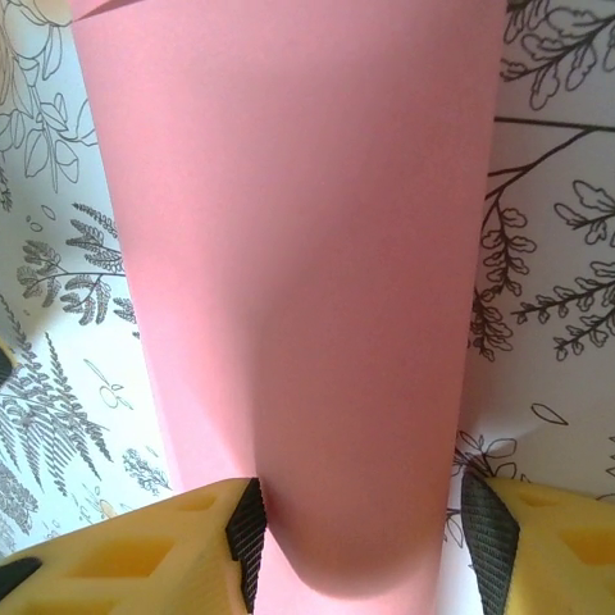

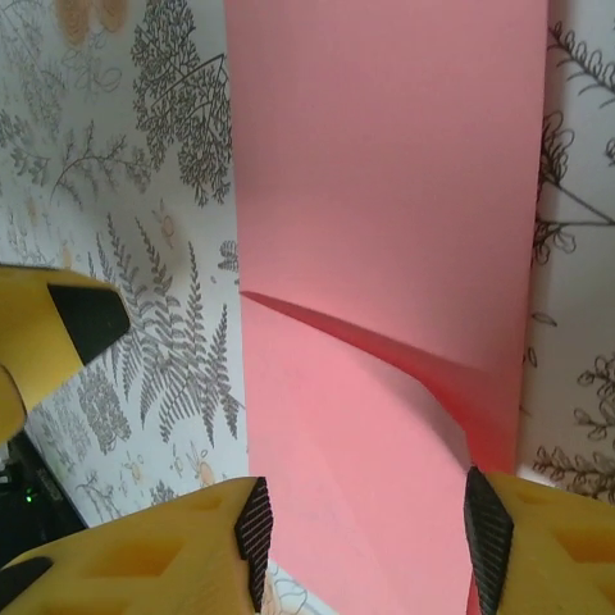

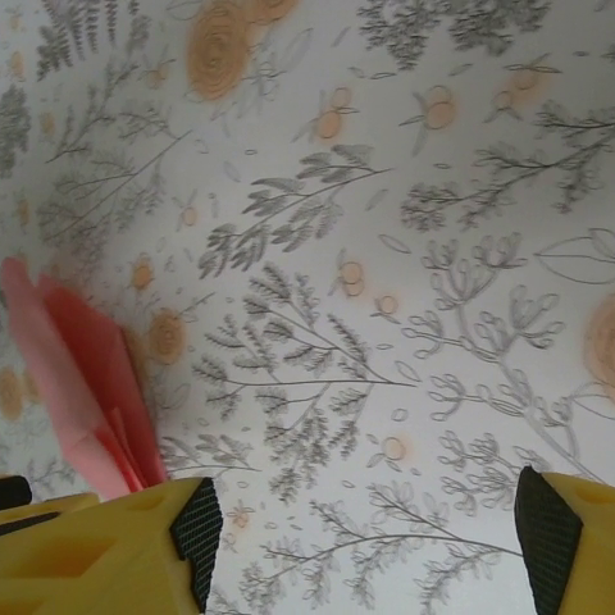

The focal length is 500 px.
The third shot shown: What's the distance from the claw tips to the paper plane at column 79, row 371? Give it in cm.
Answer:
25.9 cm
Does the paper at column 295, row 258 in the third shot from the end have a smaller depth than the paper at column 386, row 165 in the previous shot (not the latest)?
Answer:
yes
